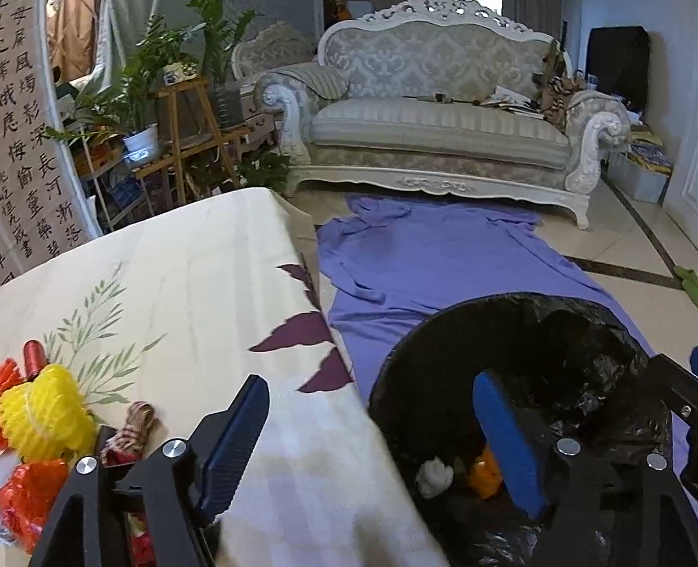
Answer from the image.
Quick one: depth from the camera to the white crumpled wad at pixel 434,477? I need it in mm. 308 millimetres
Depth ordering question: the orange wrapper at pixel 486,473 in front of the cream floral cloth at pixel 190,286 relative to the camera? no
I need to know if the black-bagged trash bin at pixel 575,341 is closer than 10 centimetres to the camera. no
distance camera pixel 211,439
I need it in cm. 7.7 centimetres
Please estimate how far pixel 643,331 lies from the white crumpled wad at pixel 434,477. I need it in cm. 117.4 centimetres
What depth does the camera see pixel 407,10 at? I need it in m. 1.683 metres
